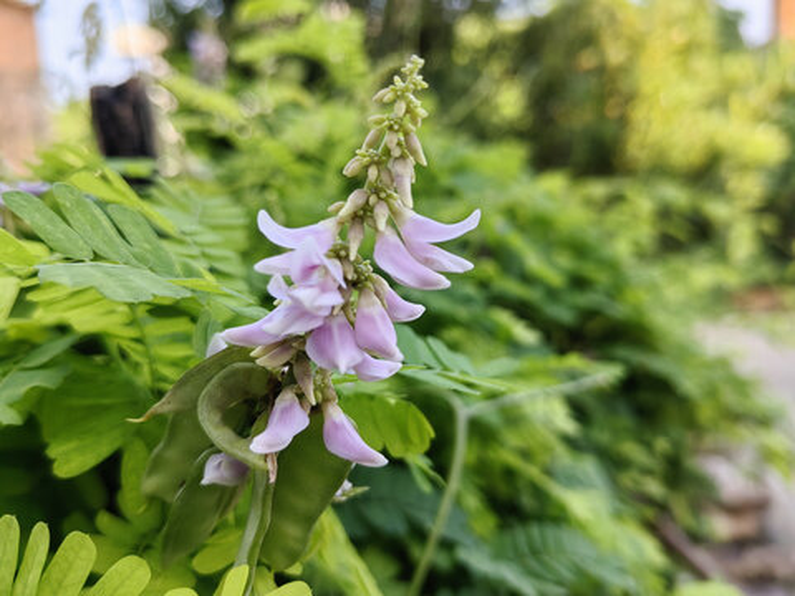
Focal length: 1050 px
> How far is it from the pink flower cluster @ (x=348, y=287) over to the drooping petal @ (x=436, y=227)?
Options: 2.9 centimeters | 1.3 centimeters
2.9 centimeters
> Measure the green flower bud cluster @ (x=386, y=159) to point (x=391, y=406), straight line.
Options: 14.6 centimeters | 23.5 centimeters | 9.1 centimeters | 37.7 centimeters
9.1 centimeters
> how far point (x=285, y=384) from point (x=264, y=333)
1.7 centimeters
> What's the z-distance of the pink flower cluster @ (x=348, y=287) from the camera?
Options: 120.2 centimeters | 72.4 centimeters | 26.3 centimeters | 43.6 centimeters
26.3 centimeters
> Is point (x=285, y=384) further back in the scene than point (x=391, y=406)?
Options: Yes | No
No
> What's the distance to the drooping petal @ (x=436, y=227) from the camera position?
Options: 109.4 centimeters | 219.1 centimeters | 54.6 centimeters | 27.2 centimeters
27.2 centimeters
